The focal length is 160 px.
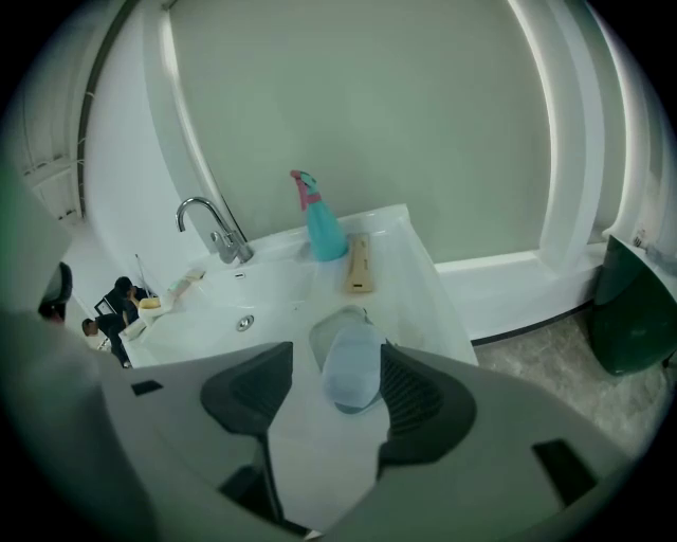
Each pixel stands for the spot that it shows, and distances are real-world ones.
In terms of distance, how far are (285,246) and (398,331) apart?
406 mm

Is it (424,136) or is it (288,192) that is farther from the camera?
(288,192)

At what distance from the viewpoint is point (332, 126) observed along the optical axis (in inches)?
17.29

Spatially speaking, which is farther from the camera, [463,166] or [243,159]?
[243,159]

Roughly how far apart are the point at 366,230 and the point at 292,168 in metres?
0.402

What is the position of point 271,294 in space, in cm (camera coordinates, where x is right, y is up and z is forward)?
(-20.3, -8.2, 46.2)

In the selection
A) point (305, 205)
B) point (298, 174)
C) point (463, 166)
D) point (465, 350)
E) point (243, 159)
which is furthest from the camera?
point (243, 159)

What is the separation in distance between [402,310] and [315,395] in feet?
0.444

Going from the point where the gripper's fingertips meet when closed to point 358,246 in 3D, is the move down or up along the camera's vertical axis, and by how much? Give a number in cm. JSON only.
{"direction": "up", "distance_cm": 10.0}

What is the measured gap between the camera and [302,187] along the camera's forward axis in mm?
274

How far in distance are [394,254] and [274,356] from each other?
0.273m

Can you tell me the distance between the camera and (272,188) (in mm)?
601

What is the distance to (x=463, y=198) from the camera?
19.58 inches

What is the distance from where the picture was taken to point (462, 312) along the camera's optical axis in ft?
2.024

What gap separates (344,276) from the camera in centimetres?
29.1

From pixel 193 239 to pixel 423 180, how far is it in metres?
0.981

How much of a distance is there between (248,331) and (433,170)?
0.809 meters

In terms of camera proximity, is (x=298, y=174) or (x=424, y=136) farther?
(x=424, y=136)

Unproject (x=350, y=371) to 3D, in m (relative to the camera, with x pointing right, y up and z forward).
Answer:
(0.012, -0.097, 0.135)

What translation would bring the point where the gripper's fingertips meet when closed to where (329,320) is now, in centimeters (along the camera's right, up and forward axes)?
(-0.5, -1.9, 10.7)

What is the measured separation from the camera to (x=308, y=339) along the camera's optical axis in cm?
19.9

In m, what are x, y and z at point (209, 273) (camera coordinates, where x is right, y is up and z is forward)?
(-0.504, -0.023, 0.531)

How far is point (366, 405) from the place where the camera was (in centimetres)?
11.0

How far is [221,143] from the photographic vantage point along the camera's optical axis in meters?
0.492

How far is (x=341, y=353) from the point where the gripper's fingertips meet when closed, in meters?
0.060

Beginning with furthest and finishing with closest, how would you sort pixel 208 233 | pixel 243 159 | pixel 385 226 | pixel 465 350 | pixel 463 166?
1. pixel 208 233
2. pixel 243 159
3. pixel 463 166
4. pixel 385 226
5. pixel 465 350

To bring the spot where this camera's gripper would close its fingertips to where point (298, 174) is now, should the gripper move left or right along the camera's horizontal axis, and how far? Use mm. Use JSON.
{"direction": "left", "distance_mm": 63}
